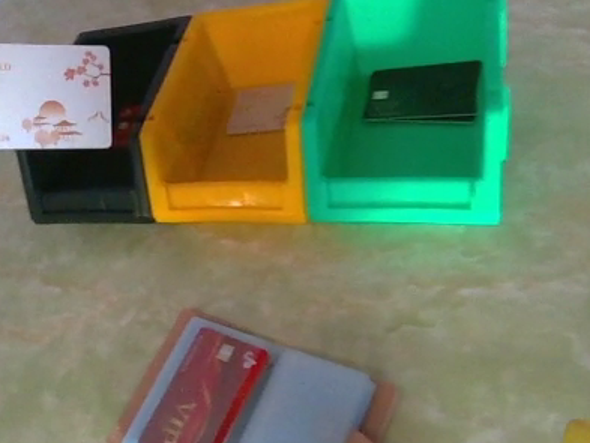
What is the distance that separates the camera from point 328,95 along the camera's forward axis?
406 mm

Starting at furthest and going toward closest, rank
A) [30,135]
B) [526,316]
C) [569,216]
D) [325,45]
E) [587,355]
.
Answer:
[325,45], [569,216], [526,316], [587,355], [30,135]

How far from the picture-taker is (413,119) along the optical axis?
1.491 feet

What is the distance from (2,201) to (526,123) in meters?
0.467

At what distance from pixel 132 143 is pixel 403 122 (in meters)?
0.205

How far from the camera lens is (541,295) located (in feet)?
1.164

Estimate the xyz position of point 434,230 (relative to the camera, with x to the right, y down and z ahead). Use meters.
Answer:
(0.093, 0.006, 0.400)

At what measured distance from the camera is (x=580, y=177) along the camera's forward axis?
39.3 cm

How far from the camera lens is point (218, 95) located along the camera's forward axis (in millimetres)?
513

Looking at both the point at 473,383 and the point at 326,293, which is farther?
the point at 326,293

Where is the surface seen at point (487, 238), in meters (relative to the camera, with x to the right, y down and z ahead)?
(0.123, 0.011, 0.386)

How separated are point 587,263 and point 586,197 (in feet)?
0.161

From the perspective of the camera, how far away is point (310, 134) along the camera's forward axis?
379mm

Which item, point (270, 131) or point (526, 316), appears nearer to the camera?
point (526, 316)

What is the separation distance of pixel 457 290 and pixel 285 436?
0.138 metres

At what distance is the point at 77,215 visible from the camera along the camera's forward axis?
460mm

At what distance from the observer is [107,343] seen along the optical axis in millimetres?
418

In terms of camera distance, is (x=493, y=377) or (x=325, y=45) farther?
(x=325, y=45)

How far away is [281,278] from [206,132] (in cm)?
15.4

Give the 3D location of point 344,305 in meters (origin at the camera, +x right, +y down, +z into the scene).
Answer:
(0.032, 0.055, 0.385)

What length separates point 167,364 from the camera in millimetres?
383

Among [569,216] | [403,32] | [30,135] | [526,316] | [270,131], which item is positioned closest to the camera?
[30,135]

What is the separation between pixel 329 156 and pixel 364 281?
0.088 m
